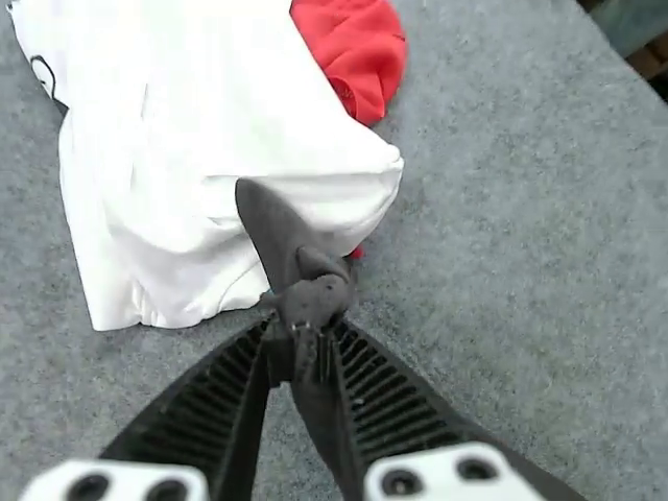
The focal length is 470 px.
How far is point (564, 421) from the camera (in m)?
0.33
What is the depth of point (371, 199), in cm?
26.0
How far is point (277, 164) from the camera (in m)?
0.26
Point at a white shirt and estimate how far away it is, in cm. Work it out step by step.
Position in the image: (189, 137)
Endpoints: (59, 174), (339, 100)
Apparent size = √((339 - 59)² + (174 - 100)²) = 290 px
True size ≈ 16.6 cm
Depth = focal length × true size / apparent size = 470 × 16.6 / 290 = 26.9 cm
